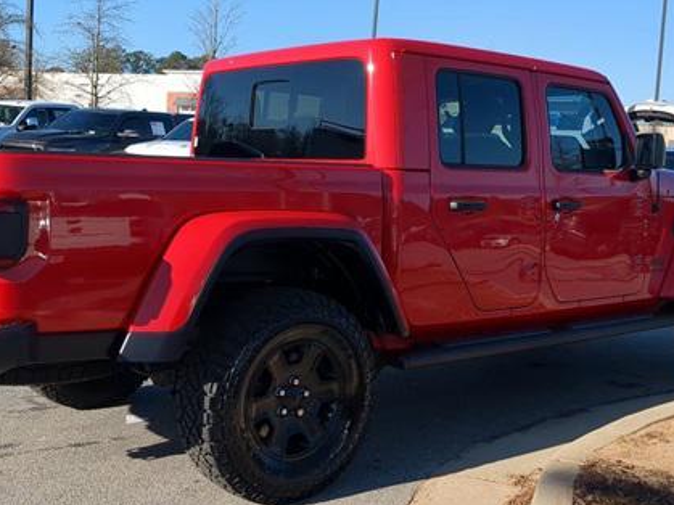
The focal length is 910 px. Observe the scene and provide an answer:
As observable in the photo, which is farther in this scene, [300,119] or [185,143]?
[185,143]

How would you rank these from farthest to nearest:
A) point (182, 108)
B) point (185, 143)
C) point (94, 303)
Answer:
point (182, 108), point (185, 143), point (94, 303)

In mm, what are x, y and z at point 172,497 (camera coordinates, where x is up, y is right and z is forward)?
(-1099, -736, 4099)

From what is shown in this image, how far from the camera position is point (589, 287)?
546 centimetres

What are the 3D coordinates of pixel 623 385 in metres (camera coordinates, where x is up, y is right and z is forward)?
(-0.93, 2.01, 6.51)

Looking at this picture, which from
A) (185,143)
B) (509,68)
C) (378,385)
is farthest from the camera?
(185,143)

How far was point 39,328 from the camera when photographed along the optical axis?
11.2ft

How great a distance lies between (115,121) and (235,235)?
13.9m

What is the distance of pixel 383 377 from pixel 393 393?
42cm

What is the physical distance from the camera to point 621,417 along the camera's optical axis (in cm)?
559

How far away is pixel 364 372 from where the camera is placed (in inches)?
167

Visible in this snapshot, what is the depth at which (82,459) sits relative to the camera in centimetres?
452

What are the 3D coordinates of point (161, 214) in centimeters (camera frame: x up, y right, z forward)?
(15, -70, 360)

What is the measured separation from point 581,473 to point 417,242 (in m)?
1.28

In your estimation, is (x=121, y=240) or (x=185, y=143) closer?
(x=121, y=240)

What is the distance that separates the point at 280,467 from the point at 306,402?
1.00 feet

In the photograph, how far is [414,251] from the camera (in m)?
4.41

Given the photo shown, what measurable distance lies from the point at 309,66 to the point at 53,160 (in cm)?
191

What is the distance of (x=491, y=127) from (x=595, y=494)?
6.49 feet

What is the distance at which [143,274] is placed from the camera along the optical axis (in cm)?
360

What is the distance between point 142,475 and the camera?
14.3ft

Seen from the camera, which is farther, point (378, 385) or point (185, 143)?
point (185, 143)

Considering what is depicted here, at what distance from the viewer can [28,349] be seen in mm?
3378
